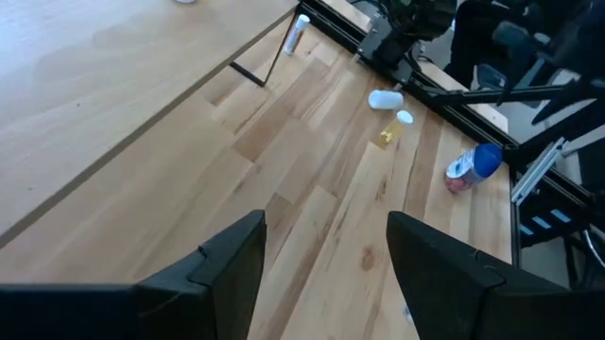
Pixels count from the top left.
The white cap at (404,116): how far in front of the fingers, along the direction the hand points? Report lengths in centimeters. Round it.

41

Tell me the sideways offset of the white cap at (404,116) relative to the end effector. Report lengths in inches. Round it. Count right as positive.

6

